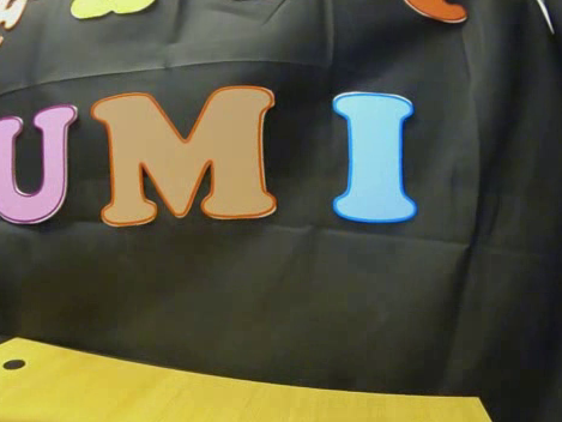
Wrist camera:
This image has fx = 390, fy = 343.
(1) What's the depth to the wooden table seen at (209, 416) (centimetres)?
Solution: Approximately 52.9 centimetres.
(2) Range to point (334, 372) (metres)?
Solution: Depth: 0.729 metres.
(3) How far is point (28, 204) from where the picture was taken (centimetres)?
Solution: About 77.4 centimetres from the camera.
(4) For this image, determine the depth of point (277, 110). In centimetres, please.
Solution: About 74.8 centimetres.
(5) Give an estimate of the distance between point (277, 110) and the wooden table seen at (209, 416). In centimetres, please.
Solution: About 62.9 centimetres, straight-line.
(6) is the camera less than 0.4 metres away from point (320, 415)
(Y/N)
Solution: N
